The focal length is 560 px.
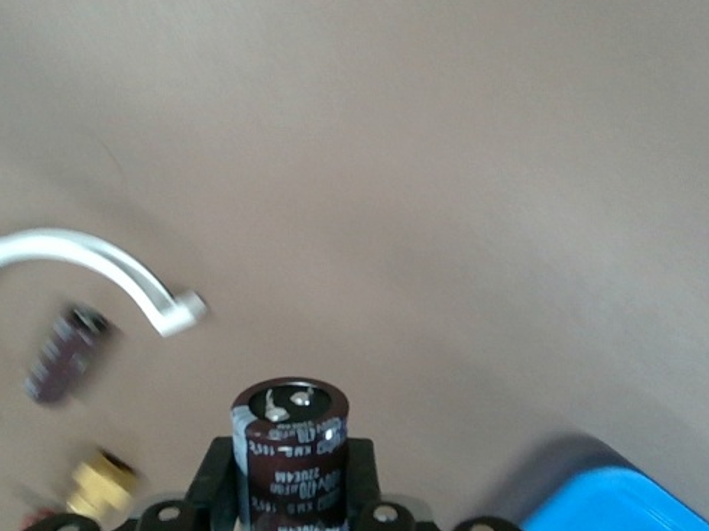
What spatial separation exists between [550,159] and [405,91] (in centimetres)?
9.7

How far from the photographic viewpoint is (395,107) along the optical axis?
0.34 metres

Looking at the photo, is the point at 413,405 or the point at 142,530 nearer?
the point at 142,530

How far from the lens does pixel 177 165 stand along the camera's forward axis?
337 millimetres

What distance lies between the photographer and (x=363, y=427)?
386mm

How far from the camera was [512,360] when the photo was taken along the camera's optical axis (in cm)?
37.8

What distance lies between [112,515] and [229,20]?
348 millimetres

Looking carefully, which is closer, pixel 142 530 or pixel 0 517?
pixel 142 530

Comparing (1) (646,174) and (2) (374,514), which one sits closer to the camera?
(2) (374,514)

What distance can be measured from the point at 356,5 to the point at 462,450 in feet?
0.97

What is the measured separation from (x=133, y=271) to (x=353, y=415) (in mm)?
174

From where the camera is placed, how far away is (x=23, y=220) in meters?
0.34

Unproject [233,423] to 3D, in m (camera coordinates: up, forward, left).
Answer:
(-0.041, 0.141, 0.031)

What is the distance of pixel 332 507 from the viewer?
0.459 feet

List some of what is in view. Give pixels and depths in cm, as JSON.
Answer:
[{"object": "dark maroon electrolytic capacitor", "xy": [291, 483], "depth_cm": 13.5}]

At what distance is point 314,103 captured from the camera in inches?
13.07

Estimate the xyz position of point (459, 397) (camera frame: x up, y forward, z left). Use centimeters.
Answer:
(-9.0, 38.3, -7.1)

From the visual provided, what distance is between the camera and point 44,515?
1.268 ft
